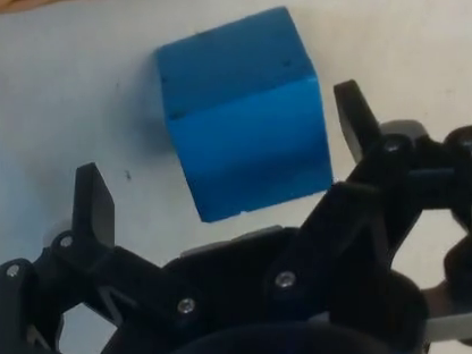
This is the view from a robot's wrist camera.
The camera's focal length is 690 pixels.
Let me know whether the blue block at [246, 111] exceeds 1in in width. (Y/N)
Answer: Y
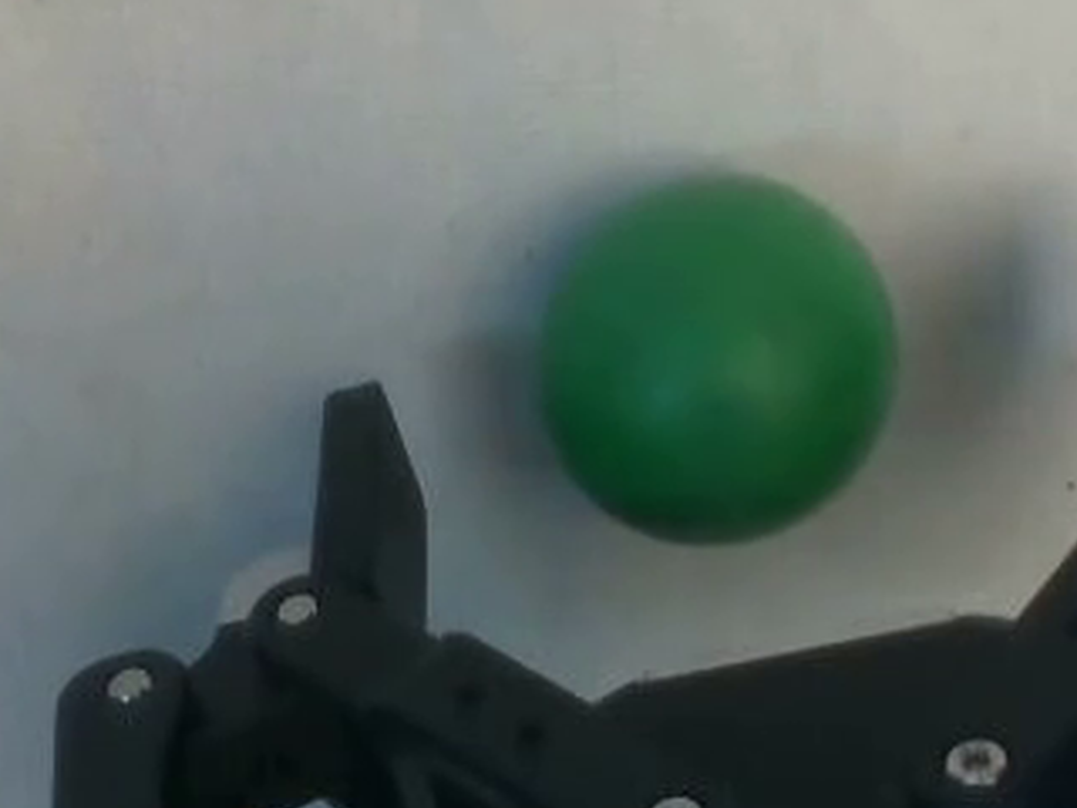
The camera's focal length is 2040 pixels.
Let me know whether the small green ball at [715, 358] exceeds 2.8in in width. (Y/N)
Answer: N
